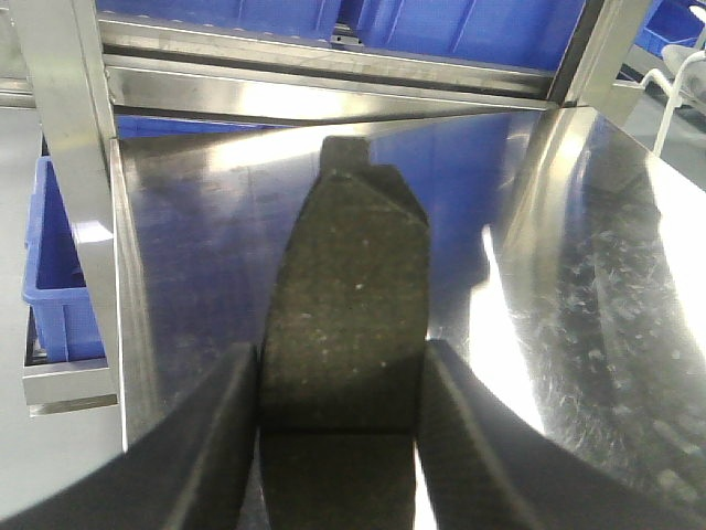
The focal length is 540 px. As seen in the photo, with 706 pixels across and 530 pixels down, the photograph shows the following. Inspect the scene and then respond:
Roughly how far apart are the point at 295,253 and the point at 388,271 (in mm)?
20

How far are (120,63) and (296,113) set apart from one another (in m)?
0.189

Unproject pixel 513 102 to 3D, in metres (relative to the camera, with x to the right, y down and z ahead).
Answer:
(0.234, -0.188, 0.734)

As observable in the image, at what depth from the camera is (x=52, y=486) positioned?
1.025 meters

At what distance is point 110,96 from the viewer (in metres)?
0.536

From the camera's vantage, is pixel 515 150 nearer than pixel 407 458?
No

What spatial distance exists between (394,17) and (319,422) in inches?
25.85

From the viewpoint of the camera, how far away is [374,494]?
115 millimetres

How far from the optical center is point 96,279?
0.660m

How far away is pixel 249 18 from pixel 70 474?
2.971ft

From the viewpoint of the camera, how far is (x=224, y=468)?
0.271ft

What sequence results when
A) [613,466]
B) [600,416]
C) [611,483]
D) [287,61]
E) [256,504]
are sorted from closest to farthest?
[611,483], [256,504], [613,466], [600,416], [287,61]

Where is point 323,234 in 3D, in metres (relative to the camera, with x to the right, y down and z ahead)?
(-0.003, -0.001, 0.112)

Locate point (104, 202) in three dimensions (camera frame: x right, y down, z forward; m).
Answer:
(-0.256, -0.042, 0.595)

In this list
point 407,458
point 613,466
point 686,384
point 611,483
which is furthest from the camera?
point 686,384

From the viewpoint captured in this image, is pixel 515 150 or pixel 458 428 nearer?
pixel 458 428

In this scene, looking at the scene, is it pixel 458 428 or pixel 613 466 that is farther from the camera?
pixel 613 466

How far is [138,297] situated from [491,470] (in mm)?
371

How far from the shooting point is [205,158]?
0.554 m

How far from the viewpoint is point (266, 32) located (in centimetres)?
68.5

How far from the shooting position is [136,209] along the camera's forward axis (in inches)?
18.87

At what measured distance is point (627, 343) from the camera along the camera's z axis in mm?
425

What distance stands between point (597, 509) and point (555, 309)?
16.13 inches
